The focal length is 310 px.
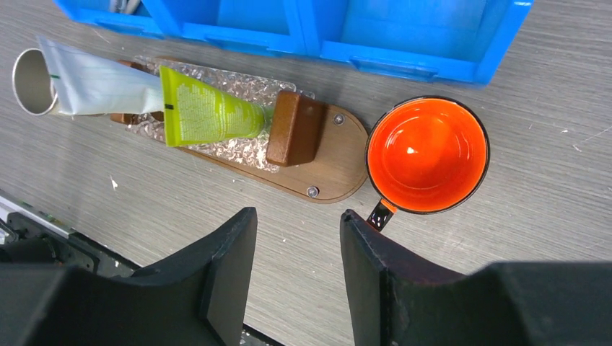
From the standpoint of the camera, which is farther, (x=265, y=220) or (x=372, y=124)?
(x=265, y=220)

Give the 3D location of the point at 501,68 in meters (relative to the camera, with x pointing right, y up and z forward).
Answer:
(0.183, 0.100, 0.283)

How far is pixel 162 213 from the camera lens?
426mm

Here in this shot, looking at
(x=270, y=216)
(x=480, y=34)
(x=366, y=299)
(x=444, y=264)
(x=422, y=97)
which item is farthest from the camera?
(x=270, y=216)

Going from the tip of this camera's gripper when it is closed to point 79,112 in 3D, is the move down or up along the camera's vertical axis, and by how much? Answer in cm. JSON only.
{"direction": "up", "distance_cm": 6.0}

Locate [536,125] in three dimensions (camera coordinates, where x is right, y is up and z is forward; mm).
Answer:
(212, 46, 279)

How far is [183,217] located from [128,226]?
10.1 cm

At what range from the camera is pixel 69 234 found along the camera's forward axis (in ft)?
1.60

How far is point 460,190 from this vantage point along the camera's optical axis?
0.23m

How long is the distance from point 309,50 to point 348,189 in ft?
0.45

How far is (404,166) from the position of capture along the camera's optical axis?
0.31 m

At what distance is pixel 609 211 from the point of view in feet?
0.88

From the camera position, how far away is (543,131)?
0.28 metres

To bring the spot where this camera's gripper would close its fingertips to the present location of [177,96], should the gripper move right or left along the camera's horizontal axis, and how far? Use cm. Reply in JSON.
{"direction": "left", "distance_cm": 7.1}

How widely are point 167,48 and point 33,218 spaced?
0.38 meters

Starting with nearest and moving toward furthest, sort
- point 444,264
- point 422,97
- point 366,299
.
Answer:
point 366,299
point 422,97
point 444,264

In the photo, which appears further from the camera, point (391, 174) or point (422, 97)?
point (391, 174)

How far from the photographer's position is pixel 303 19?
250 mm

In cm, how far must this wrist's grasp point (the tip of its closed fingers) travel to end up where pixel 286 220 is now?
22.1

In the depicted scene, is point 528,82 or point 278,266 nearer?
point 528,82

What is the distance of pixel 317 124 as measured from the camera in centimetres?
29.8

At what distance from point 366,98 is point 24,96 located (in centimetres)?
41.2

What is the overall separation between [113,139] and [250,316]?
311 millimetres

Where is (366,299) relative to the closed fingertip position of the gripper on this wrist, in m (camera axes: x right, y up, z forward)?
(0.021, -0.016, -0.063)

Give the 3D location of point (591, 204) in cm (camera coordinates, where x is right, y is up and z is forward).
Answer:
(25.5, -2.4, 27.2)

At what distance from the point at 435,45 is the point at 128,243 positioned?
18.39 inches

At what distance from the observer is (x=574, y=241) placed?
27.9cm
